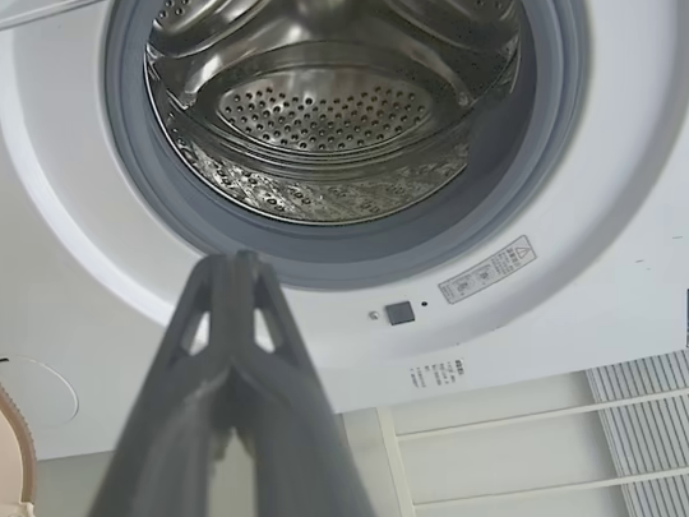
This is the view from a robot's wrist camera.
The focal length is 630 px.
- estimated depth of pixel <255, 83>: 84.2 centimetres
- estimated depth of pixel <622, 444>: 185.7 centimetres
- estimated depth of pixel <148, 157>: 48.9 centimetres
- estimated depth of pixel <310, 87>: 83.9 centimetres
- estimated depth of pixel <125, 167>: 49.2 centimetres
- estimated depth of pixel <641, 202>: 50.3 centimetres
